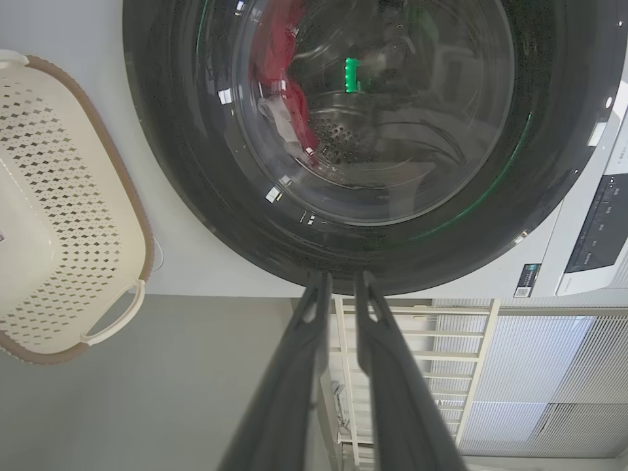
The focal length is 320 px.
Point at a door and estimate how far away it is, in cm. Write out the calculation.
Location: (185, 164)
Opposite edges: (151, 147), (593, 147)
Size in pixels = 593 − 151 = 442 px
Real size ≈ 50.1 cm
Distance from the camera = focal length × real size / size in pixels = 320 × 50.1 / 442 = 36.3 cm
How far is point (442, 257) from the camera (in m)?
0.423
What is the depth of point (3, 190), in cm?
39.4
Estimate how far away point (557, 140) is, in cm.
33.7
